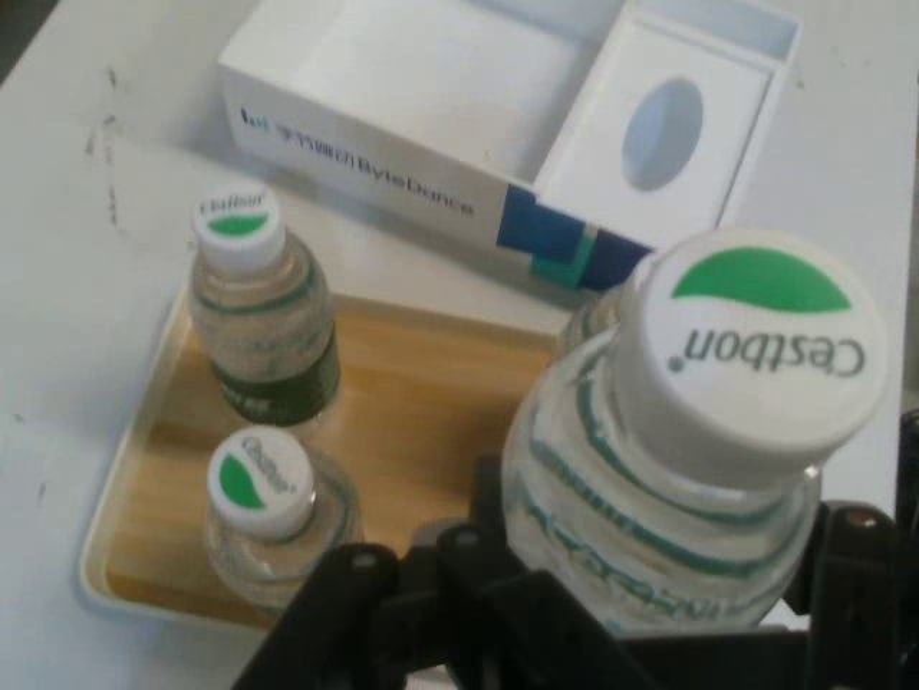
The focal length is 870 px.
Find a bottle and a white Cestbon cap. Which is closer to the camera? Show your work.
Bottle: pixel (260, 302), depth ≈ 34.3 cm
White Cestbon cap: pixel (260, 473), depth ≈ 27.6 cm
Compare the depths: 27.6 < 34.3
Answer: white Cestbon cap
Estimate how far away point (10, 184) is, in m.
0.535
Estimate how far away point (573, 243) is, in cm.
49.2
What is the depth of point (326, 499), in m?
0.313
